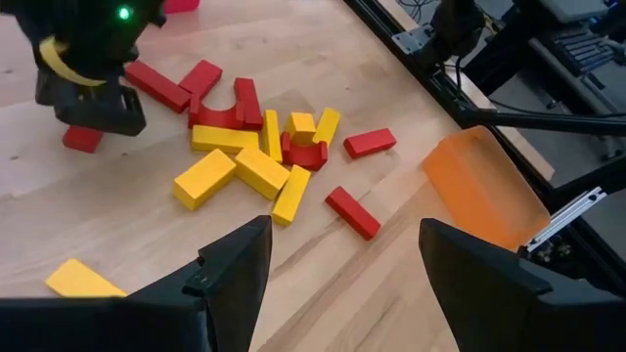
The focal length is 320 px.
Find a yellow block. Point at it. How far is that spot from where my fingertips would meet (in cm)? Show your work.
Where the fingertips would meet: at (345, 234), depth: about 11.0 cm
Yellow block: at (209, 174), depth: about 32.5 cm
Forward = object depth - fingertip depth = 32.5 - 11.0 = 21.5 cm
Right of the fingertips: about -11.9 cm
Down from the fingertips: about -2.4 cm
Straight-line distance = sqrt(forward^2 + right^2 + down^2) = sqrt(21.5^2 + (-11.9)^2 + (-2.4)^2) = 24.7 cm
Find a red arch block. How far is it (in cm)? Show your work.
Pixel: (309, 156)
Edge pixels: (282, 147), (326, 158)
Size in pixels = sqrt((326 - 282)^2 + (158 - 147)^2) = 45 px
Physical size: about 5.9 cm
Distance = focal length * physical size / size in pixels = 320 * 5.9 / 45 = 42.0 cm
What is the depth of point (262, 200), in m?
0.366
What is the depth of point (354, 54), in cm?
59.2
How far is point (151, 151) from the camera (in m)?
0.339
